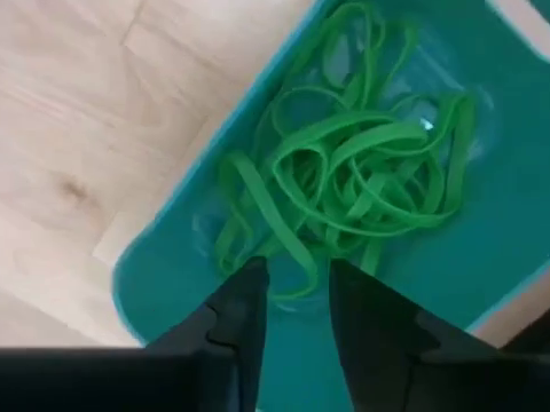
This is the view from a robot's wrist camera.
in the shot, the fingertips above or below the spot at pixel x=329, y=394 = above
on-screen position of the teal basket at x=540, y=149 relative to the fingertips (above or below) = above
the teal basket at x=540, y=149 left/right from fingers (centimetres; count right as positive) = +8.5
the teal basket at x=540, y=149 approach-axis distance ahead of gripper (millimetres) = 32
